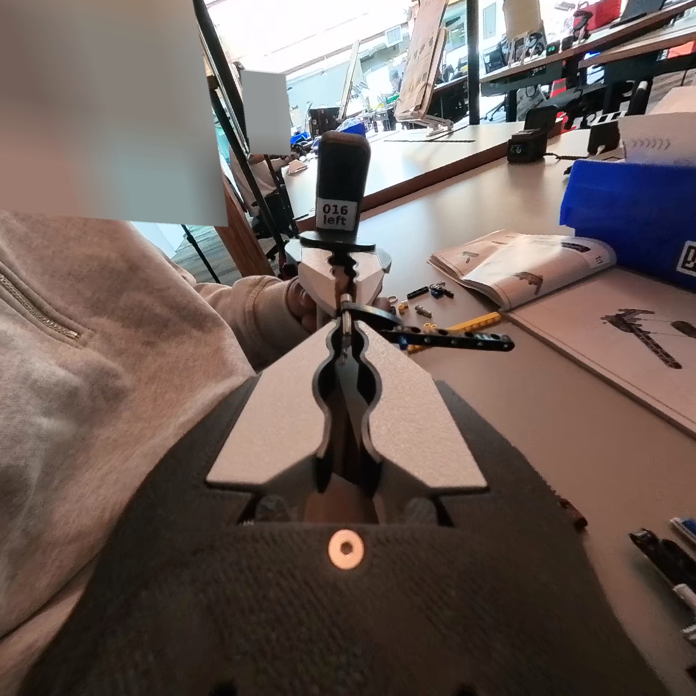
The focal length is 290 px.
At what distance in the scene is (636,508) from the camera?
163mm

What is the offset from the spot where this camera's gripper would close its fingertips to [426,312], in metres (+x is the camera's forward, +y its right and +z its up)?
(0.197, 0.094, 0.028)

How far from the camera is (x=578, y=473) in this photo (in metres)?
0.18

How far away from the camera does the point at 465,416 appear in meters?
0.08

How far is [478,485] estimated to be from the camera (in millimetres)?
64

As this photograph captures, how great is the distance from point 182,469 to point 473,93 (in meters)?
1.86

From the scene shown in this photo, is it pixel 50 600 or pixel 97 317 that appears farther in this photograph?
pixel 97 317

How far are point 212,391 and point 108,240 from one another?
0.15 metres

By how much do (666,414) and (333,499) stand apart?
232 mm

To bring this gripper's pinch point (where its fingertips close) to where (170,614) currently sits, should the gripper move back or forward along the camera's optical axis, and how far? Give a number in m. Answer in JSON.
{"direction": "back", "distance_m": 0.110}

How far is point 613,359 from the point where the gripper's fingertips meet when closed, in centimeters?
22.9

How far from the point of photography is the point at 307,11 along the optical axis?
4.25 metres

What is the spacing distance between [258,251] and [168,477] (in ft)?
6.61

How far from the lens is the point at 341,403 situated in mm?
295

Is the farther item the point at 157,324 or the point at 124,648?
the point at 157,324

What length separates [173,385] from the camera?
240 millimetres

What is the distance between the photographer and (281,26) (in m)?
4.30

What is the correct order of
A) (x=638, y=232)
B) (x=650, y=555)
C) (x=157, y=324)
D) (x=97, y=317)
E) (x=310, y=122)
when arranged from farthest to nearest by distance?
1. (x=310, y=122)
2. (x=638, y=232)
3. (x=157, y=324)
4. (x=97, y=317)
5. (x=650, y=555)

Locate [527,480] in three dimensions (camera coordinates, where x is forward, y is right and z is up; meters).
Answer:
(0.065, 0.040, -0.030)

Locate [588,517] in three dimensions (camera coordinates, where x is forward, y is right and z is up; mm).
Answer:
(166, 137, -96)

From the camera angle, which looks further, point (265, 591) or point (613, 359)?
point (613, 359)

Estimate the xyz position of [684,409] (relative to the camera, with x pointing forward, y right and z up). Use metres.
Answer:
(0.190, 0.219, -0.040)

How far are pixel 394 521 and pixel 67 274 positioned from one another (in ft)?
0.96

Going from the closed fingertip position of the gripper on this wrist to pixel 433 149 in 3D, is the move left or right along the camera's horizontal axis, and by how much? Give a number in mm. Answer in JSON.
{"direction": "right", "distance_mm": 288}

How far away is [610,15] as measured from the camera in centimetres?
333.9

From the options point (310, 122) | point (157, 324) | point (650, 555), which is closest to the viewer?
point (650, 555)

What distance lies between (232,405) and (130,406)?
18.7cm
